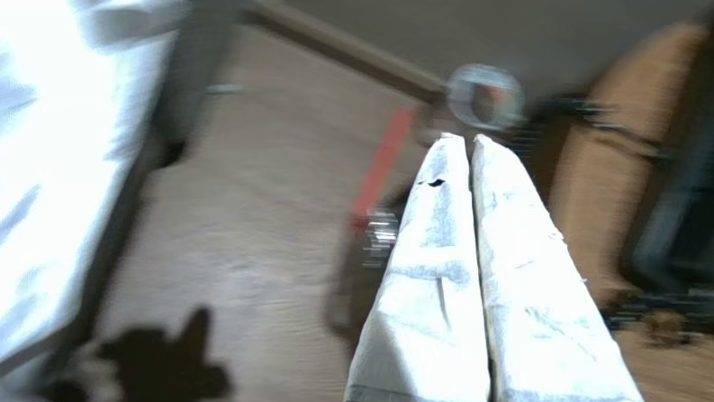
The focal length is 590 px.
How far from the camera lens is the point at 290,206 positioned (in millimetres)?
947

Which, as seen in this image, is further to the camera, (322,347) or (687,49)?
(322,347)

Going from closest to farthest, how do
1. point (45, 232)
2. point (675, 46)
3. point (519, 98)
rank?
point (45, 232) < point (675, 46) < point (519, 98)

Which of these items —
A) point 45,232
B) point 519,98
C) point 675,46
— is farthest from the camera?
point 519,98

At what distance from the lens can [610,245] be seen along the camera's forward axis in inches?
14.01

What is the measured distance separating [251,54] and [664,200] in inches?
30.14

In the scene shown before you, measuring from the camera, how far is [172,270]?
89.3cm

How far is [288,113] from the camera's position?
0.970 meters

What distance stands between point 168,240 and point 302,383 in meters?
0.297

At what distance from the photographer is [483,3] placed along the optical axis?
708 mm

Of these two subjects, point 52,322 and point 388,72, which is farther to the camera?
point 388,72

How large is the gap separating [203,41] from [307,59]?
0.471 metres

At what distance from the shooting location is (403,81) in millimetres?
993

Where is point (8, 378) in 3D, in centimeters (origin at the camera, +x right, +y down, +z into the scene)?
(-20.0, 10.2, 35.7)

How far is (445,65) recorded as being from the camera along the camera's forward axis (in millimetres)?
899

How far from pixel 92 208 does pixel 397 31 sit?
1.984 feet

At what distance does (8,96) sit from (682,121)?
384 millimetres

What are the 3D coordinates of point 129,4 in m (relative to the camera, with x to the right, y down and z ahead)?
(-0.112, -0.097, 0.295)

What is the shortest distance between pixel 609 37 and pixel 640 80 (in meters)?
0.336

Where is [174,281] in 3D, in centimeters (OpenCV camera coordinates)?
(-26.7, 11.8, 89.1)

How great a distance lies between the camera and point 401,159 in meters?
1.003

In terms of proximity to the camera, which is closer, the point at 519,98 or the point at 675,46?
the point at 675,46

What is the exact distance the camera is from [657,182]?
0.349m
